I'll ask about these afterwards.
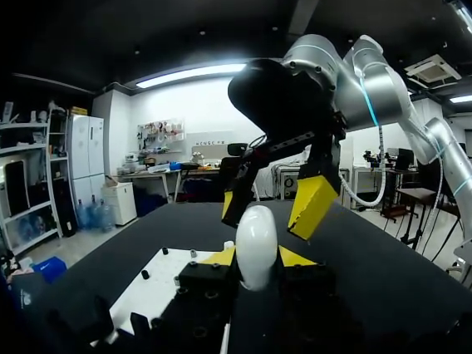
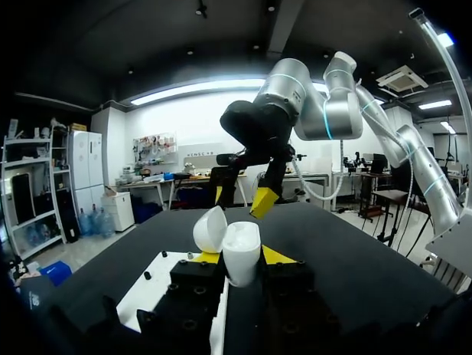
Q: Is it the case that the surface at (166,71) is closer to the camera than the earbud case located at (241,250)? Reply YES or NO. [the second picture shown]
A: NO
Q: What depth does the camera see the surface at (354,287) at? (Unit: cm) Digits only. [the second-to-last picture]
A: 16.8
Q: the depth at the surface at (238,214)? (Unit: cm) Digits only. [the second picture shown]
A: 57.9
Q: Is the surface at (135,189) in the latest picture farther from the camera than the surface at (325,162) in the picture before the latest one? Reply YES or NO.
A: YES
